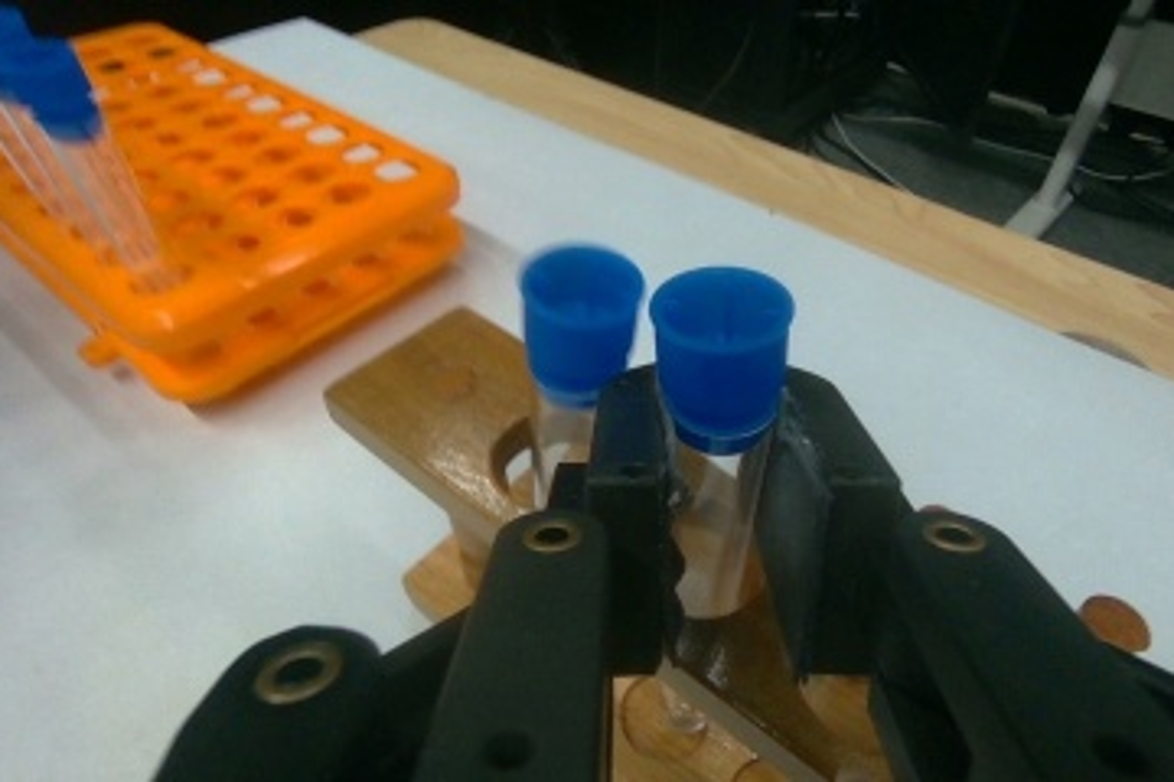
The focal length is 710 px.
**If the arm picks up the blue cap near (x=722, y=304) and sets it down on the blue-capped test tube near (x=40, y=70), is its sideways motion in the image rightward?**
No.

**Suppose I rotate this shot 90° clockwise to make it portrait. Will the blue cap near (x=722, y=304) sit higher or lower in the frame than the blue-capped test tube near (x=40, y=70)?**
Lower.

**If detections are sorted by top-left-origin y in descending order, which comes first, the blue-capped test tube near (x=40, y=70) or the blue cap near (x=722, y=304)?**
The blue cap.

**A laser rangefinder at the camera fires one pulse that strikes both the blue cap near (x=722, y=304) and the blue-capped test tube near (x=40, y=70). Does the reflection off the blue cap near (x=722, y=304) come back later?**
No.

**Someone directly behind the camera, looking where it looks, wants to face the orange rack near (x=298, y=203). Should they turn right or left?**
Left.

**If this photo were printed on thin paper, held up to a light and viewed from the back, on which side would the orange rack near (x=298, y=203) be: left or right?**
Right.

